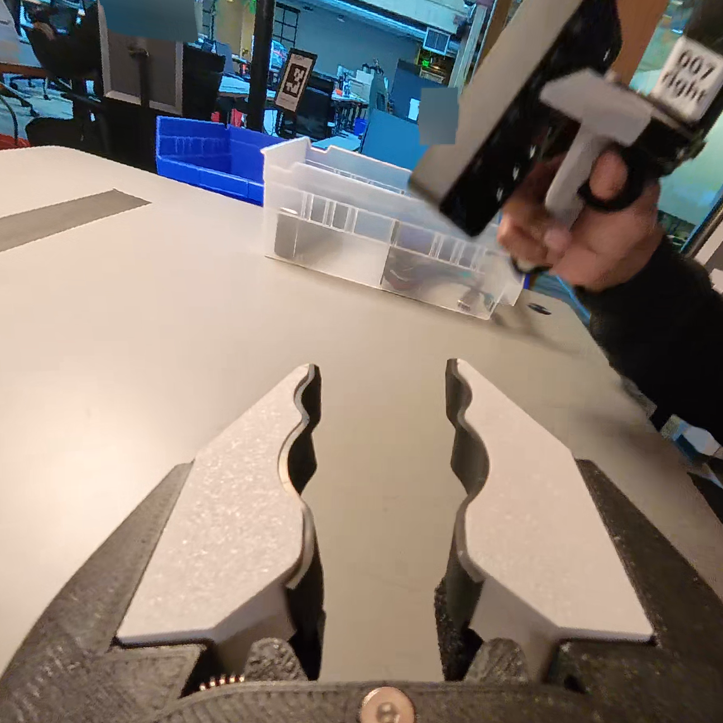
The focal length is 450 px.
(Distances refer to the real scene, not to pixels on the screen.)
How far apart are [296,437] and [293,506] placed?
2.2 centimetres

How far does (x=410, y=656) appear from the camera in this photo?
16.8 centimetres

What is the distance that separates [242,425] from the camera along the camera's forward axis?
105mm

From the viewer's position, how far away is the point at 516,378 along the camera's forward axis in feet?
1.368

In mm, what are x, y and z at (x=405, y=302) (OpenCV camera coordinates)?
(51, -62, 515)

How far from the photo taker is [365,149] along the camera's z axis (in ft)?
3.017

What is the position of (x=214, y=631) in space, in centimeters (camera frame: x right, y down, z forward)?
(-2.1, 3.8, 6.0)

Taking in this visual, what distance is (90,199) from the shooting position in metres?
0.530

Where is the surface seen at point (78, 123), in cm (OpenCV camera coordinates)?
(-127.0, -104.8, 225.4)

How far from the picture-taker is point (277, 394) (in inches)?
4.60

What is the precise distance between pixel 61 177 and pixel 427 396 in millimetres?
514

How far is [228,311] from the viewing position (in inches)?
15.27

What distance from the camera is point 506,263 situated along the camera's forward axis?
0.483m

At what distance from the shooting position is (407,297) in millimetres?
526
